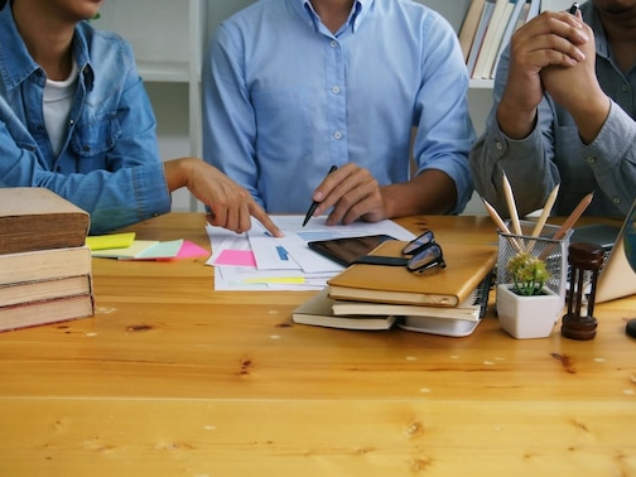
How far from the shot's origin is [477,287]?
967mm

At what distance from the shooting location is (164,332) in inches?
35.6

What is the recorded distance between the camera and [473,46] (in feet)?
8.33

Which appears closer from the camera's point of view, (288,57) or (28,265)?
(28,265)

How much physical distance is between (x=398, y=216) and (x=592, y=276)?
67 centimetres

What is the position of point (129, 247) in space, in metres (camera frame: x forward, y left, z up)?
(1.25, 0.31, -0.02)

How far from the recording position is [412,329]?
3.02 feet

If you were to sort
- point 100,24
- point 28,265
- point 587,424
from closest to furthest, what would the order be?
point 587,424
point 28,265
point 100,24

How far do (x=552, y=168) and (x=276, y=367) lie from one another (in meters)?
1.02

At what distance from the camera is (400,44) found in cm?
198

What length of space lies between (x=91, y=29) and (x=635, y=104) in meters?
1.17

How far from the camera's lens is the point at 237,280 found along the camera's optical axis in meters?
1.10

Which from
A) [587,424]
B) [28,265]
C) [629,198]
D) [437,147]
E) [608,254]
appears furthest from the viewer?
[437,147]

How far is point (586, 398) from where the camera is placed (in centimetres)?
76

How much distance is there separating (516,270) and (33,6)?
1082 mm

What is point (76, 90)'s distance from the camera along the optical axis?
5.07ft

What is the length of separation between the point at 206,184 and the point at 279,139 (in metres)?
0.59

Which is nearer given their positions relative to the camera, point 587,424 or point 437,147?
point 587,424

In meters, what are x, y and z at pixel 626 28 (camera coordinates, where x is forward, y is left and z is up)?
(1.64, -0.65, 0.45)

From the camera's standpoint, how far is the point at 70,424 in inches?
26.6

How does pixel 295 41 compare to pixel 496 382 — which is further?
pixel 295 41

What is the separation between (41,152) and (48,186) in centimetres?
15

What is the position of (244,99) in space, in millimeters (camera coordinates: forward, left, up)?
(1945, 186, 351)
